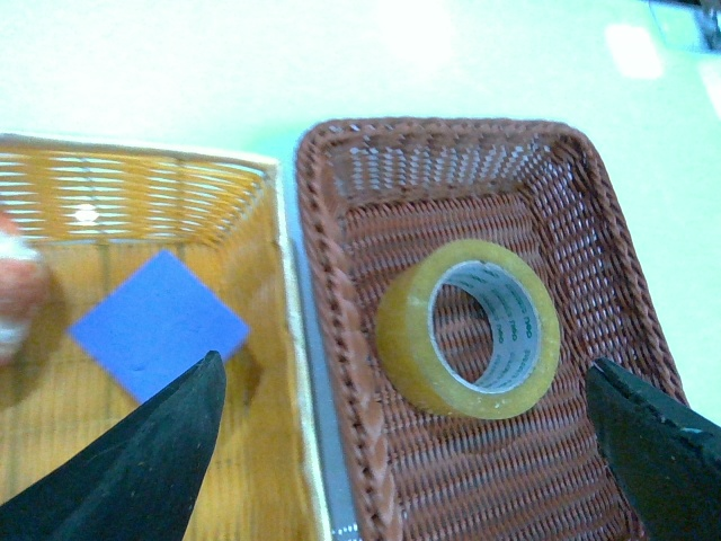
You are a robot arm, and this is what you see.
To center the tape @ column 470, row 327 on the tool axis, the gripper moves 7.3 centimeters right and 12.9 centimeters down.
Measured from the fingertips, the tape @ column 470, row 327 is 24.2 centimeters away.
